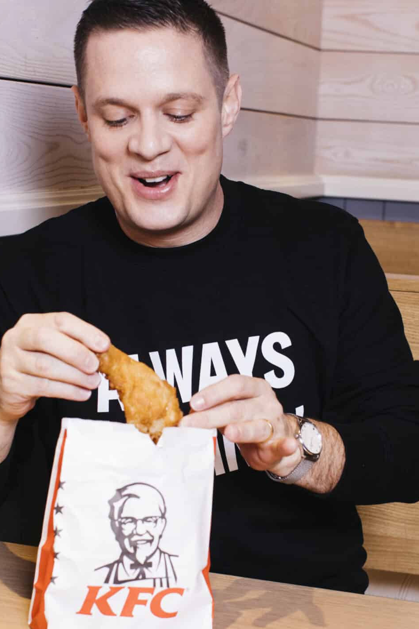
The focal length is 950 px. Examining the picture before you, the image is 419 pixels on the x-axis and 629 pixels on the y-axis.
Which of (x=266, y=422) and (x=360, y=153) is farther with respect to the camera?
(x=360, y=153)

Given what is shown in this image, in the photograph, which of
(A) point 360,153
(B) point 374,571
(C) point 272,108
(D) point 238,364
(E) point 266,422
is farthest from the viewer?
(A) point 360,153

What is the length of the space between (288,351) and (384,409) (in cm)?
15

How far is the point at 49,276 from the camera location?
4.15 feet

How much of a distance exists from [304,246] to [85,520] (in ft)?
2.14

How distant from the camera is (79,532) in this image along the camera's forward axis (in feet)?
2.66

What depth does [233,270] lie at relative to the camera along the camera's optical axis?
1292mm

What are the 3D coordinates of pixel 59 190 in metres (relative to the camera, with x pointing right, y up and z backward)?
(-0.24, 0.20, -1.55)

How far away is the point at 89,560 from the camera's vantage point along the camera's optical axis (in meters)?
0.81

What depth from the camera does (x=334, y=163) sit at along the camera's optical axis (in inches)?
118

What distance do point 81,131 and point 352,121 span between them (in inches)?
60.5

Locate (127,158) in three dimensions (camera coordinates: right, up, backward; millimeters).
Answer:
(-103, 196, -1193)

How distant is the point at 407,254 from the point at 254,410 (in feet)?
5.24

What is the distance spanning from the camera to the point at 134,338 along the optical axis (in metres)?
1.22

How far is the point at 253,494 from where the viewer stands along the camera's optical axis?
125 centimetres

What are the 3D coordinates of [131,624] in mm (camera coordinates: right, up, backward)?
(-67, -266, -817)

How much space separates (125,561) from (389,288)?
919 millimetres

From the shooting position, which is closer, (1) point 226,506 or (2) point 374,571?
(1) point 226,506

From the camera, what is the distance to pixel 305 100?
9.28 feet

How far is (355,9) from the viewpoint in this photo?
292cm

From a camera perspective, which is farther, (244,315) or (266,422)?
(244,315)

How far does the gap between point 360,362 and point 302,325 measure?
94mm

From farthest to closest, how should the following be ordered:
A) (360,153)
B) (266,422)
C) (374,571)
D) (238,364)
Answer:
(360,153), (374,571), (238,364), (266,422)
